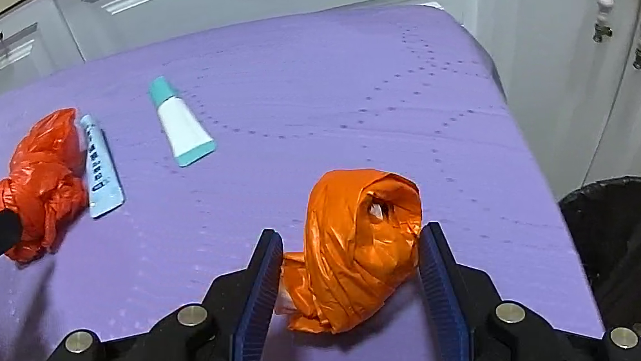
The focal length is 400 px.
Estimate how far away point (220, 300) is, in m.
0.083
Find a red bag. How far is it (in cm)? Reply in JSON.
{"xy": [35, 185], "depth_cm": 16.2}
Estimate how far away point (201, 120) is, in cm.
23.6
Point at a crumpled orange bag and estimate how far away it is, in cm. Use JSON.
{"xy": [357, 250], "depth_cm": 11.0}
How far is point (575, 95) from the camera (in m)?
0.563
